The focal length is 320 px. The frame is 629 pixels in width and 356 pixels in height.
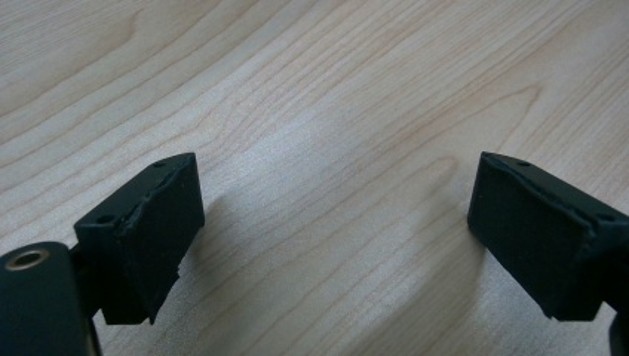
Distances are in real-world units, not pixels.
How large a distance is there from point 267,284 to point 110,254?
0.147ft

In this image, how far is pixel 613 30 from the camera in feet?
0.45

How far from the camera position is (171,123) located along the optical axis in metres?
0.11

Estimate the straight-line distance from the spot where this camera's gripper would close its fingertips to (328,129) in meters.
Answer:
0.02

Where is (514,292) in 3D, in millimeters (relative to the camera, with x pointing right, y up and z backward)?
(59, -34, -94)

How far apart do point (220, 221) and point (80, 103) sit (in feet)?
0.23

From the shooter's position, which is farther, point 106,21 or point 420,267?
point 106,21

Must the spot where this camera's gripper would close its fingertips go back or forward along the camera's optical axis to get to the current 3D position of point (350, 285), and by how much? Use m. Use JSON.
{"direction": "back", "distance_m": 0.018}

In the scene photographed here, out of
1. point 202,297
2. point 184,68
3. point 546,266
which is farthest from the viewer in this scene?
point 184,68

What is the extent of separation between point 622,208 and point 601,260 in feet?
0.21

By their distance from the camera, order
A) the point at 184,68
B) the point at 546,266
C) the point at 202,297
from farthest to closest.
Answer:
the point at 184,68
the point at 202,297
the point at 546,266

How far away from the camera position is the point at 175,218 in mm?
77

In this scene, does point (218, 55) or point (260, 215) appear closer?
point (260, 215)

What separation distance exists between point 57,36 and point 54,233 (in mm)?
83

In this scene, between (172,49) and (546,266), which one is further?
(172,49)

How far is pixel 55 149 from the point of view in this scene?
0.11 metres

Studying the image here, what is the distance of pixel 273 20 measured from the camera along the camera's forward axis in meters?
0.13

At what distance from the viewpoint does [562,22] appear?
13.7 cm

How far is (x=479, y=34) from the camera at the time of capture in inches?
5.25

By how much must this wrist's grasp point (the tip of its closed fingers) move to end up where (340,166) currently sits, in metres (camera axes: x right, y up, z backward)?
(-0.001, 0.006, 0.003)

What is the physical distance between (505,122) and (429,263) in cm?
6.1

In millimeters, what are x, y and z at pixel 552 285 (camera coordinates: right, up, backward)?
(51, -23, -69)

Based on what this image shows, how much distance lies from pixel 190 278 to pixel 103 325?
23 millimetres

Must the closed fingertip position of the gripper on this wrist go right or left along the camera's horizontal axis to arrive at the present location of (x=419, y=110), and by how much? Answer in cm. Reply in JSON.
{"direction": "right", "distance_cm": 2.8}

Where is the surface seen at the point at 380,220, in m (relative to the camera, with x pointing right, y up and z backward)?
(0.021, -0.013, -0.102)

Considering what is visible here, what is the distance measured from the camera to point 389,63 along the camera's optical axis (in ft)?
0.41

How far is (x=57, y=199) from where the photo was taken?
102 millimetres
